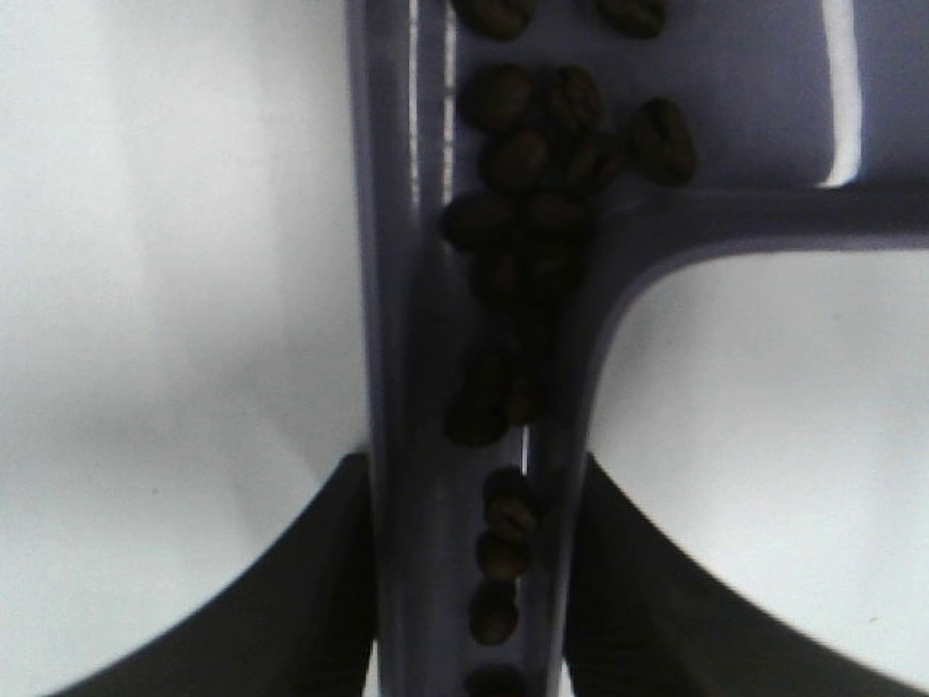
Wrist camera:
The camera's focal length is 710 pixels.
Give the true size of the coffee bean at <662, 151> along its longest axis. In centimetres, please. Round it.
approx. 1 centimetre
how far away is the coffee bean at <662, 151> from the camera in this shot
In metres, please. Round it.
approx. 0.10 metres
